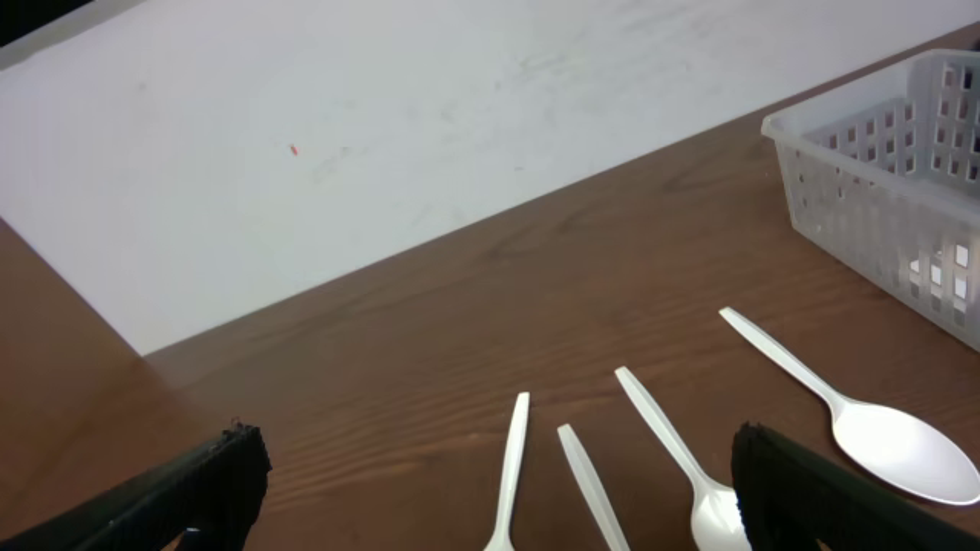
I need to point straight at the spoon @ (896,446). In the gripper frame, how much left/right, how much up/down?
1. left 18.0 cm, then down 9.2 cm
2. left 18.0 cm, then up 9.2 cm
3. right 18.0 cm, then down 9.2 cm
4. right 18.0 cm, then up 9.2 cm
3.
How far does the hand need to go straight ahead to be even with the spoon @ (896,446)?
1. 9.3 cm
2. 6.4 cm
1.
